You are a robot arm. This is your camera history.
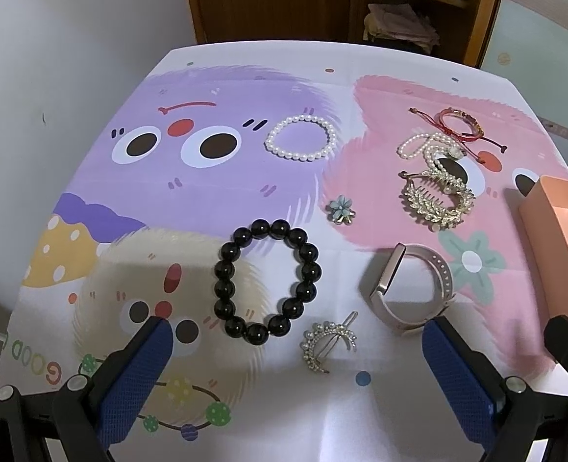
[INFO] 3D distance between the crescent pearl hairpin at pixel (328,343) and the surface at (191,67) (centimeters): 44.8
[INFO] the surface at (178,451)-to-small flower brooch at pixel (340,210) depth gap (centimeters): 8.8
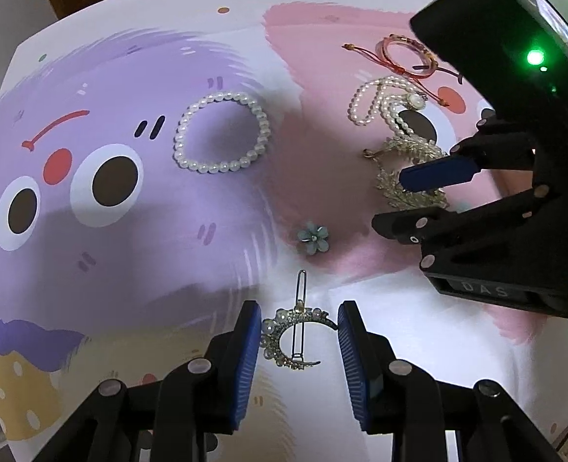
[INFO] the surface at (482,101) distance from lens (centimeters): 25.3
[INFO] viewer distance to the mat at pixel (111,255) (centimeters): 18.6
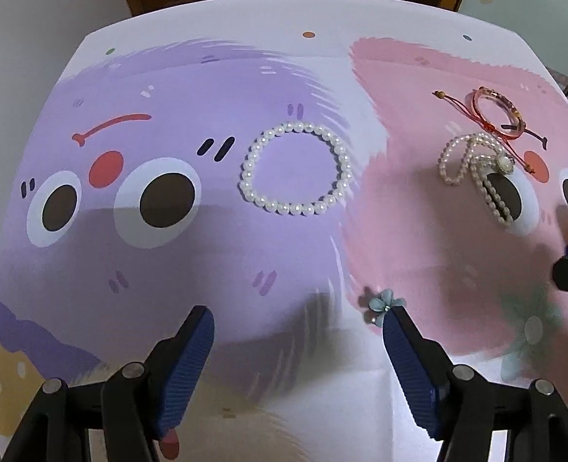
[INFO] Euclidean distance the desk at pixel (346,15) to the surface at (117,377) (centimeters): 37.2
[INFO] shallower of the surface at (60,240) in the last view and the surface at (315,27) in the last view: surface at (60,240) in the last view
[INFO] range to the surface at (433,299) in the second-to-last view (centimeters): 19.5
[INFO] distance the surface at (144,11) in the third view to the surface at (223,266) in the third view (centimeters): 167.6
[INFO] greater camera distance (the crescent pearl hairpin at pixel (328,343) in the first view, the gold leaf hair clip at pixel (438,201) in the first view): gold leaf hair clip
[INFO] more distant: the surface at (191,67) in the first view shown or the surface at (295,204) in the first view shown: surface at (191,67) in the first view shown
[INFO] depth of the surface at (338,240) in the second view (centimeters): 20.0
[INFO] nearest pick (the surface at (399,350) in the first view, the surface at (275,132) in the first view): surface at (399,350) in the first view
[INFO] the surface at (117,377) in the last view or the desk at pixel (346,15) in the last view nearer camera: surface at (117,377) in the last view
